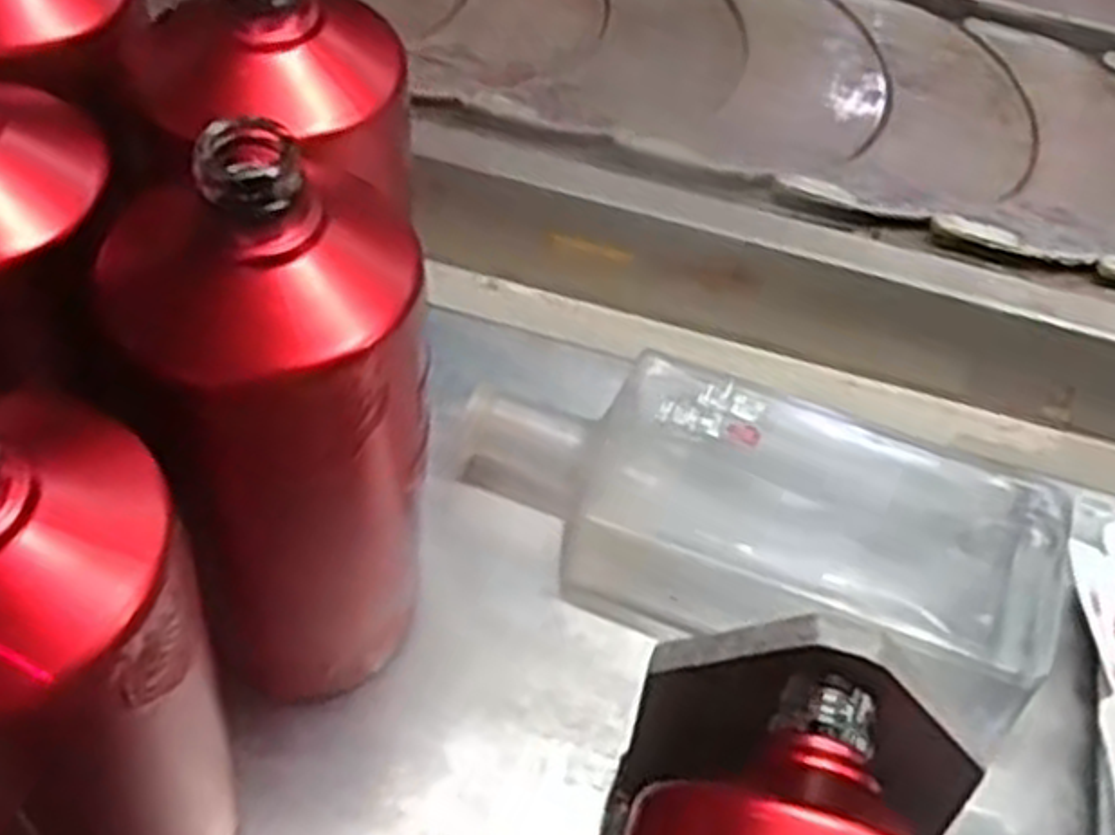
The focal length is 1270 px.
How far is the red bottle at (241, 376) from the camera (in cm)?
37.7
